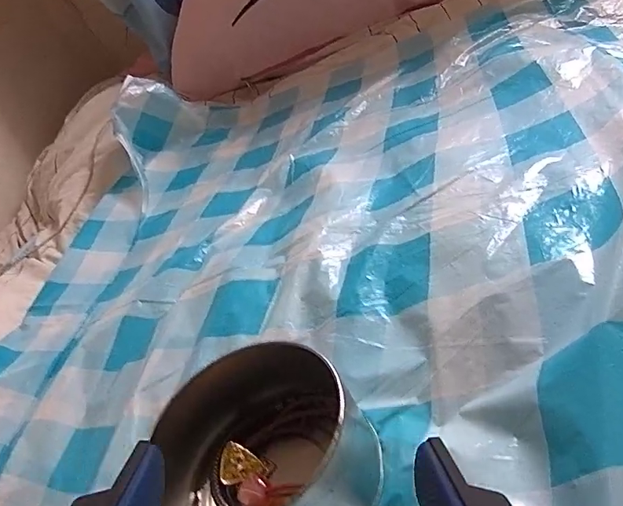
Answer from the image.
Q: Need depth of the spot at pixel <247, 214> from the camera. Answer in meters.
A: 0.48 meters
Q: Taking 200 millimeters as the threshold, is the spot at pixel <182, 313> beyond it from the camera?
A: yes
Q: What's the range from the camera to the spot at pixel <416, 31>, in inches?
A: 27 inches
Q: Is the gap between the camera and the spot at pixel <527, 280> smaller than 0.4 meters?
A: yes
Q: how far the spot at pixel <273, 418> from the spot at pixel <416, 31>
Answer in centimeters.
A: 65 centimeters
